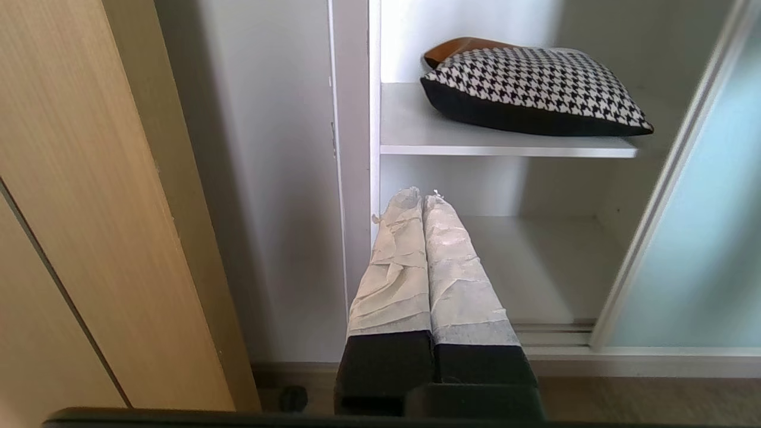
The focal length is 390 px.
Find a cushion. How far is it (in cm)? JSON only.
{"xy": [535, 89], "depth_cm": 70.5}
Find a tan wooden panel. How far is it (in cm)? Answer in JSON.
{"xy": [89, 208], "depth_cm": 30.4}
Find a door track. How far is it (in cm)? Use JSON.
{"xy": [553, 332], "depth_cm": 92.2}
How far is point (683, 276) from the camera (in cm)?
75.7
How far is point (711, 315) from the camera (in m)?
0.829
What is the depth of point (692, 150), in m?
0.618
